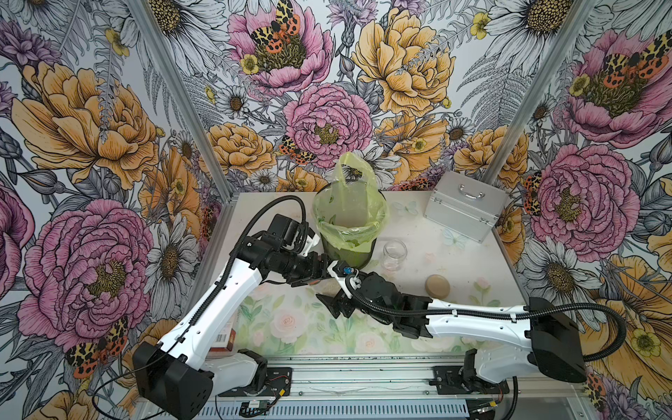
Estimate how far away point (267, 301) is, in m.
0.91
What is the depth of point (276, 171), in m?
1.19
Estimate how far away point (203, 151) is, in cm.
105.7
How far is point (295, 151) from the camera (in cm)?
110.2
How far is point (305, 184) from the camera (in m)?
1.25
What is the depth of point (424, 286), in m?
0.94
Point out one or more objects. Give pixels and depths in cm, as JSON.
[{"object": "yellow-green plastic bin bag", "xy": [351, 211], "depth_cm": 98.7}]
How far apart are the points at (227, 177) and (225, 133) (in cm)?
23.3
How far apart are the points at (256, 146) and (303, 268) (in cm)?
65.8
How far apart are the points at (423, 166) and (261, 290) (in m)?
0.83
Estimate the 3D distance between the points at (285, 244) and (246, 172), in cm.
69.5
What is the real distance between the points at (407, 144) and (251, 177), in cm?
70.2
